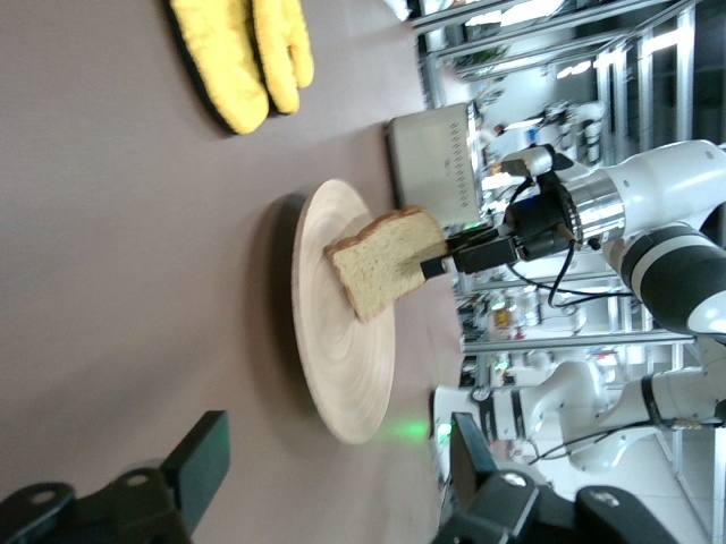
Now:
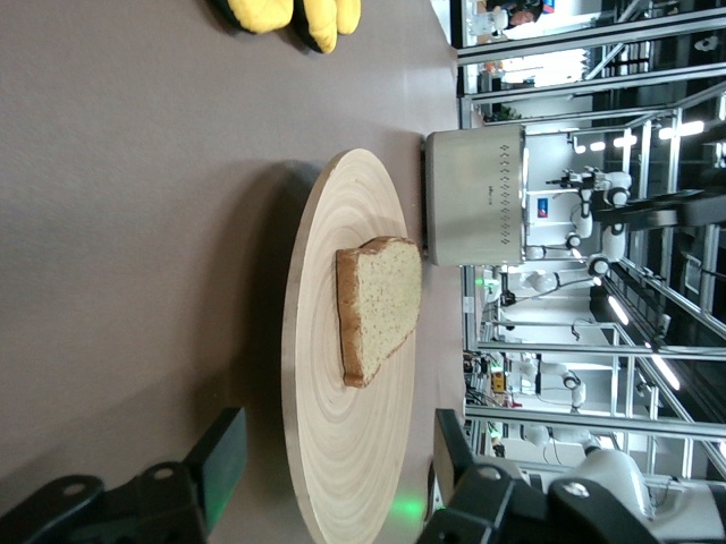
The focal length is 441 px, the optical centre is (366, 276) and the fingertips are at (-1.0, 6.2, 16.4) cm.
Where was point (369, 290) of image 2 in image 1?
[356, 268]
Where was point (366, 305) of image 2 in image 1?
[355, 277]
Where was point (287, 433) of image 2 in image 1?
[305, 373]
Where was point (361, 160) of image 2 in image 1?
[329, 187]
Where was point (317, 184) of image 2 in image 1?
[301, 216]
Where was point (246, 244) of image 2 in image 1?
[263, 260]
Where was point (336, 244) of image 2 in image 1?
[321, 245]
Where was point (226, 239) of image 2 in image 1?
[251, 261]
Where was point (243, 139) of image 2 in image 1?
[249, 199]
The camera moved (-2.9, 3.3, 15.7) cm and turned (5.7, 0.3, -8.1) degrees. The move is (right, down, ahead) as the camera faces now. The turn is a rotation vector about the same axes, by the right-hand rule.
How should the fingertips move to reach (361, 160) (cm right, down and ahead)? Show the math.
Same point in image 1: (329, 187)
Lens distortion: small
Corrected for the turn = (329, 187) rotated by (-5.7, -0.3, 8.1) degrees = (337, 227)
Disparity in y = 227 - 160 = 67 px
Pixels from centre = 227 - 276 = -49 px
Depth = (focal length * move down - pixels from centre * move ahead) / disparity = (441 * 3.3 - (-49) * 15.7) / 67 = (1455.3 - (-769.3)) / 67 = 2224.6 / 67 = 33.2 cm
Right of the camera = (x - centre x) * depth / focal length = (361 - 366) * 33.2 / 441 = -0.4 cm
Down from the camera = (y - centre y) * depth / focal length = (160 - 276) * 33.2 / 441 = -8.7 cm
Offset = (right, down, depth) - fingertips = (-0.4, -8.7, 33.2) - (-1.0, 6.2, 16.4) = (0.6, -14.9, 16.8) cm
Between the fingers? no
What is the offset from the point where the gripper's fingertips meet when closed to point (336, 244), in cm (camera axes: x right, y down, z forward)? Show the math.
Same point in image 1: (321, 245)
Lens distortion: small
Corrected for the turn = (321, 245) rotated by (-5.7, -0.3, 8.1) degrees = (321, 283)
Disparity in y = 283 - 244 = 39 px
Pixels from centre = 283 - 276 = 7 px
Depth = (focal length * move down - pixels from centre * move ahead) / disparity = (441 * 3.3 - 7 * 15.7) / 39 = (1455.3 - 109.9) / 39 = 1345.4 / 39 = 34.5 cm
Right of the camera = (x - centre x) * depth / focal length = (336 - 366) * 34.5 / 441 = -2.3 cm
Down from the camera = (y - centre y) * depth / focal length = (244 - 276) * 34.5 / 441 = -2.5 cm
Offset = (right, down, depth) - fingertips = (-2.3, -2.5, 34.5) - (-1.0, 6.2, 16.4) = (-1.3, -8.7, 18.1) cm
Between the fingers? no
